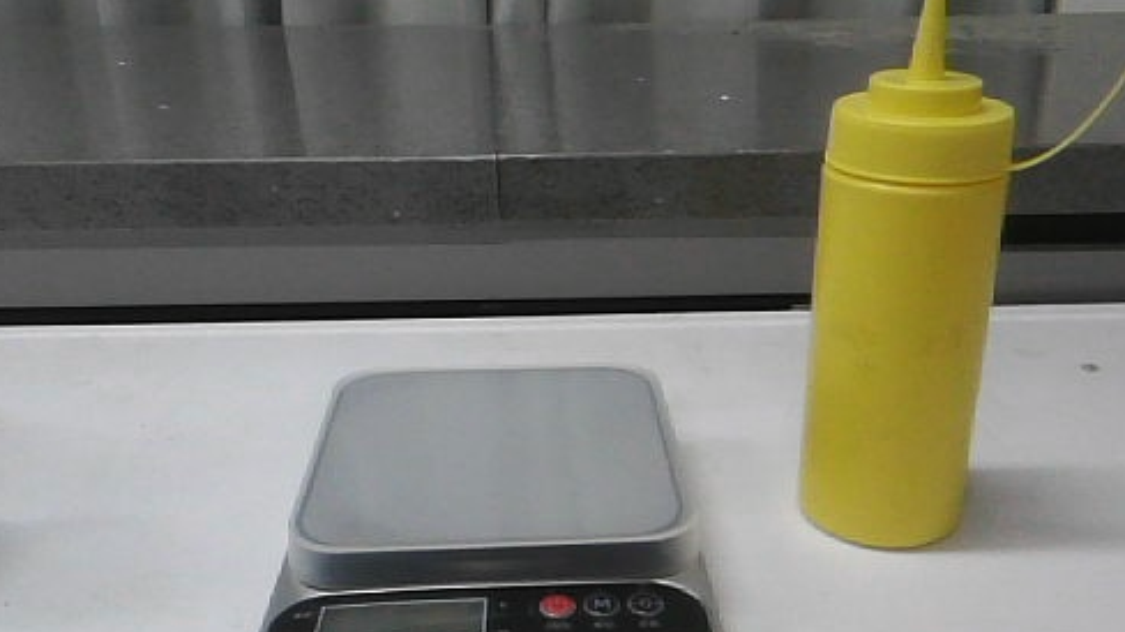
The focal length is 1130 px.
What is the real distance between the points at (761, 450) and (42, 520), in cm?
30.2
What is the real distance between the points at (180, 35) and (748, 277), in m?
0.874
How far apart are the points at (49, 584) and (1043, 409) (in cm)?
43.6
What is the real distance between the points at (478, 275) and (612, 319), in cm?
8.6
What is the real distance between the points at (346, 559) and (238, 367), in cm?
24.9
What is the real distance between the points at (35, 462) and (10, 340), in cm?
16.7
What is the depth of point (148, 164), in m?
0.626
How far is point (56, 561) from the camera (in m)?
0.432
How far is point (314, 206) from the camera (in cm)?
63.3
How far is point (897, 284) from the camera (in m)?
0.393
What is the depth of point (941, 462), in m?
0.422
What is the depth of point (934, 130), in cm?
37.4
